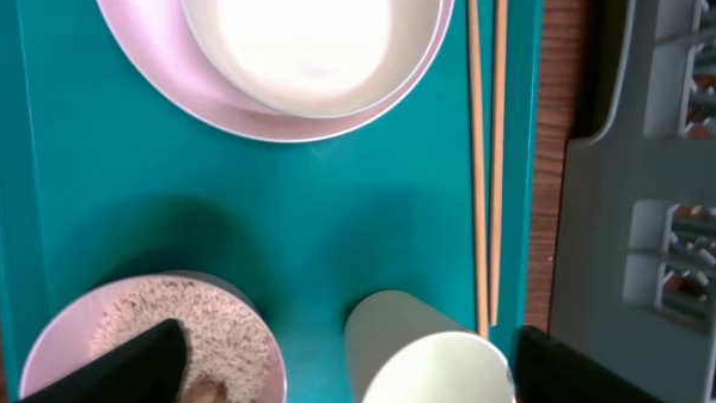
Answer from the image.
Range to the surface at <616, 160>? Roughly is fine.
Roughly 233 mm
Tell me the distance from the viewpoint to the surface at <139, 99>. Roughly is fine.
Roughly 208 mm
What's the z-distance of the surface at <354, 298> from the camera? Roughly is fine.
Roughly 247 mm
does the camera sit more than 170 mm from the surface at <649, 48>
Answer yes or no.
Yes
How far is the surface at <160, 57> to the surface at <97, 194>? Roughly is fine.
Roughly 82 mm
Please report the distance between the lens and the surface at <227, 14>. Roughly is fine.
Roughly 205 mm
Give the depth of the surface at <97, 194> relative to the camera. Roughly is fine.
Roughly 209 mm
